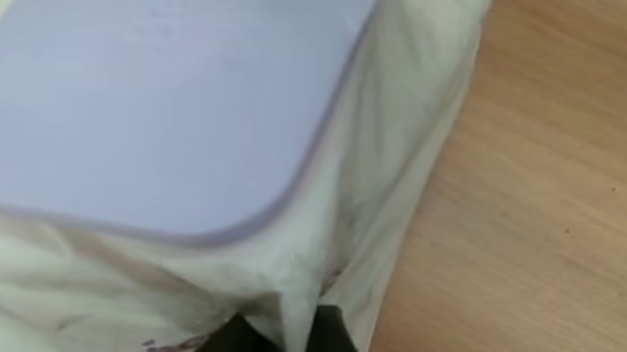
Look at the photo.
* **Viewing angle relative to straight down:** 30 degrees
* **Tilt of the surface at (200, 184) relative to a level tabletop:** 8 degrees
